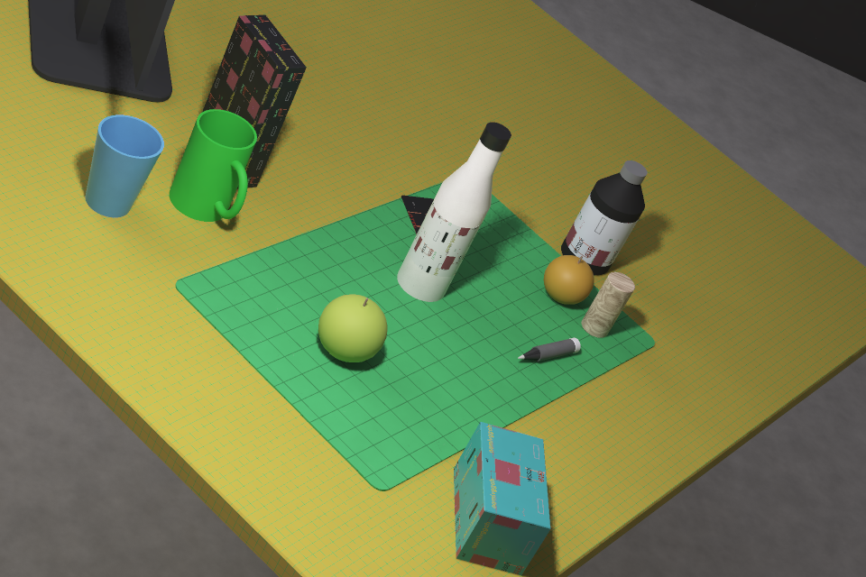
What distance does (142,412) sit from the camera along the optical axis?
1839 mm

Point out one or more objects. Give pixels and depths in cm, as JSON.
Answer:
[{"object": "bottle", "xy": [453, 220], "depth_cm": 206.8}, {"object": "marker", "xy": [552, 350], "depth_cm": 213.7}]

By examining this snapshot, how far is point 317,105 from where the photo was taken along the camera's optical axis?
2.362 metres

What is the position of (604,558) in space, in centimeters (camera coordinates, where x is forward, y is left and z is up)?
(334.4, -30.8, -48.5)

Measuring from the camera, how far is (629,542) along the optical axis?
3.401 meters

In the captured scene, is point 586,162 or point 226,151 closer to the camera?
point 226,151

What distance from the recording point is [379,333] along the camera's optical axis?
1.978 metres

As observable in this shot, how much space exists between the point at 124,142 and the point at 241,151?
12.9 centimetres

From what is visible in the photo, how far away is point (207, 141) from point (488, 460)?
0.480 meters

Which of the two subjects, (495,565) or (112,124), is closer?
(495,565)

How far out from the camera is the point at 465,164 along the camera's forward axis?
6.743 feet

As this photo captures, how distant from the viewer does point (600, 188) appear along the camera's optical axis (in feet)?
7.411

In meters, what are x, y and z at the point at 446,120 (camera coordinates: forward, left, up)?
(2.450, -0.017, 0.221)

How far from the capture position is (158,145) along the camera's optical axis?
6.638ft

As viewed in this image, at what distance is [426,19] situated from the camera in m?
2.627

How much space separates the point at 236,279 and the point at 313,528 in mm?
350

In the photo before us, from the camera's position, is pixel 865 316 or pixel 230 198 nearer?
pixel 230 198

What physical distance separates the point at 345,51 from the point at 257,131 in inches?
15.88
